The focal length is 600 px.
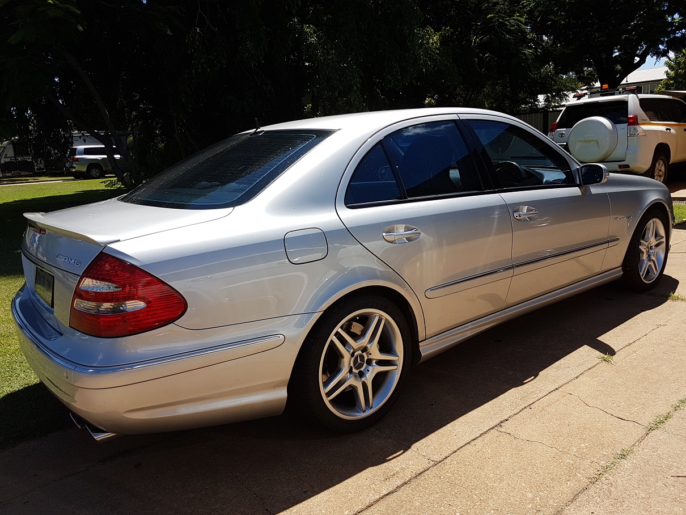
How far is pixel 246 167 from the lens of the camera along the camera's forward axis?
310cm

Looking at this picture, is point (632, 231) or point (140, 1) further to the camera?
point (140, 1)

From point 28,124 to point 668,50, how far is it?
22.1 meters

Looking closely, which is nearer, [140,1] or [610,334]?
[610,334]

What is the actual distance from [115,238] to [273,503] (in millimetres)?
1270

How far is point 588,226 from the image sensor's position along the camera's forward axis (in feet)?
14.0

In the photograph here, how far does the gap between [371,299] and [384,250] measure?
25 centimetres

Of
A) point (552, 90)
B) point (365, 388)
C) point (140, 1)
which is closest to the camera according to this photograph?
point (365, 388)

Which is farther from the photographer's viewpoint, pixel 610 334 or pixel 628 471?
pixel 610 334

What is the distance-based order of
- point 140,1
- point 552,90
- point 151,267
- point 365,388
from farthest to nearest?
point 552,90 → point 140,1 → point 365,388 → point 151,267

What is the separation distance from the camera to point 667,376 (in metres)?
3.52

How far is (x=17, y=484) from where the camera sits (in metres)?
2.75

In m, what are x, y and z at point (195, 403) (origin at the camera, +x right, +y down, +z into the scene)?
(-0.61, 0.60, 2.50)

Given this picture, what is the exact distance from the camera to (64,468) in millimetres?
2867

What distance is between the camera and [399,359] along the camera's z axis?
125 inches

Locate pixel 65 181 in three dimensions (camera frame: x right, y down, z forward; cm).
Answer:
(-1176, -321, 2559)

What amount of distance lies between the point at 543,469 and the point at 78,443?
2.29 meters

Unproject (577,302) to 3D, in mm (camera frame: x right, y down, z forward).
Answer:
(1971, 373, 5066)

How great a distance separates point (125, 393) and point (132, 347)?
182 mm

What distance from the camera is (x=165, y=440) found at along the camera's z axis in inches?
121

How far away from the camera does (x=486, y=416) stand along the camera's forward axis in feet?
10.4

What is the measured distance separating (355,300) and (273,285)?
1.58 ft

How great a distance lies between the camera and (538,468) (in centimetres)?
268
